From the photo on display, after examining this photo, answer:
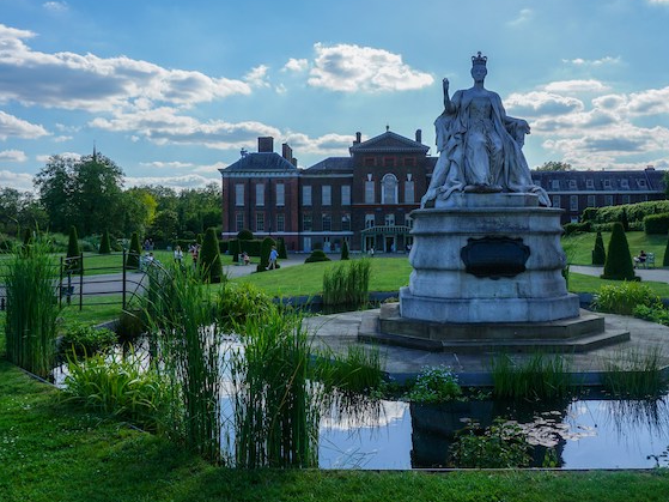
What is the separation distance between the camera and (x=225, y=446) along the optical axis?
4667mm

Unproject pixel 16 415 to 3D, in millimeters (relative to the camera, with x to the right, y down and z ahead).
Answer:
(-2763, 1422, 5403)

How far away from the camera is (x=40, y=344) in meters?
7.29

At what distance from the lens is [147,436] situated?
4.72 metres

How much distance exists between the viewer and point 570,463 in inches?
173

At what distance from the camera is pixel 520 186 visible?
9.20 m

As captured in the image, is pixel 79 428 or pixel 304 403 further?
pixel 79 428

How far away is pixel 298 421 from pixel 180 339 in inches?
45.1

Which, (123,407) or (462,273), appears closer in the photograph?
(123,407)

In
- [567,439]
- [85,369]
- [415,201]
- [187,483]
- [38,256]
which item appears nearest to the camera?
[187,483]

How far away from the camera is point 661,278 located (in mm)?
22610

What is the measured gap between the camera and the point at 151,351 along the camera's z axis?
5.40 meters

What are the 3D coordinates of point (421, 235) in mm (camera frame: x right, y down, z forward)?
(1368, -246, 9004)

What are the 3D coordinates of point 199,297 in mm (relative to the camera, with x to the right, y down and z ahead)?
(-990, 340, 4422)

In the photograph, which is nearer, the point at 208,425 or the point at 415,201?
the point at 208,425

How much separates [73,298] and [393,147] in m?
47.2

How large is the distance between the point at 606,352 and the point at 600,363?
830 millimetres

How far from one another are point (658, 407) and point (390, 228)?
2126 inches

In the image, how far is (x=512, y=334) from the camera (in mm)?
8090

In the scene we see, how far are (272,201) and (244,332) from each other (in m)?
59.6

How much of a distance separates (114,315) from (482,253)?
298 inches

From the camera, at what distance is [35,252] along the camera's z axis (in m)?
7.37

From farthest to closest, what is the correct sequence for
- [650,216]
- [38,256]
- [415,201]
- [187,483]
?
[415,201] → [650,216] → [38,256] → [187,483]
